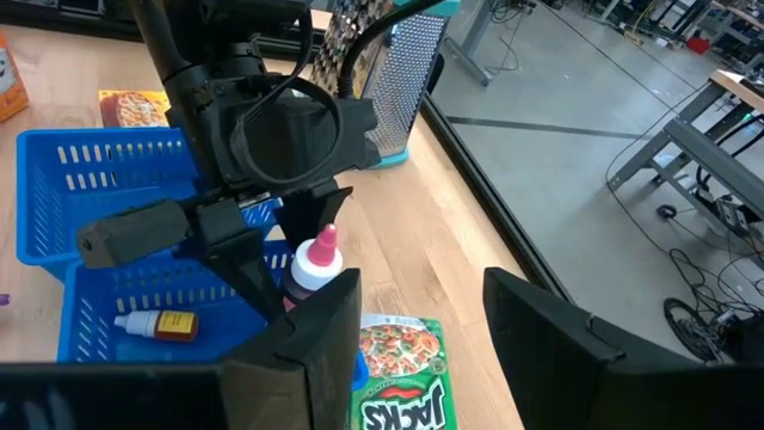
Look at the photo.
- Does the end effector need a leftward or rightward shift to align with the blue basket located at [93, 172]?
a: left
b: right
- a: left
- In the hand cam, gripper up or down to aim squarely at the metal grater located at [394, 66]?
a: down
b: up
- b: up
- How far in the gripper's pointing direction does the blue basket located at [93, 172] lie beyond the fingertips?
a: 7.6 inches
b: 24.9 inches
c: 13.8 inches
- a: 7.6 inches
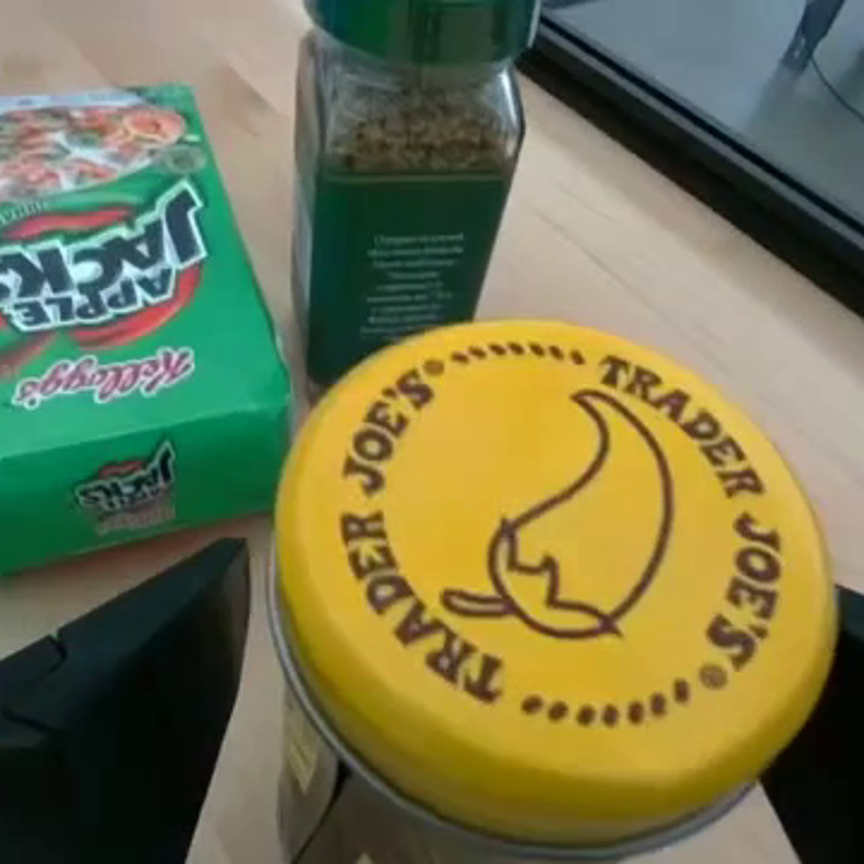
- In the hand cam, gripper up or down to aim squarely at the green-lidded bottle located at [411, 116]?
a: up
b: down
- a: up
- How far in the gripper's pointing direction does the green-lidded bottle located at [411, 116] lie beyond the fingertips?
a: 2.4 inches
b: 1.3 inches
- a: 2.4 inches
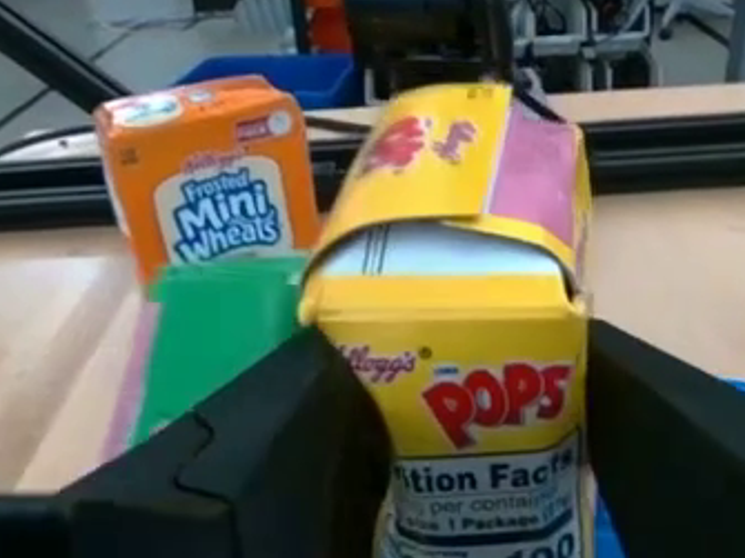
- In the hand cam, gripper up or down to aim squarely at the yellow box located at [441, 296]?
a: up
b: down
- a: up
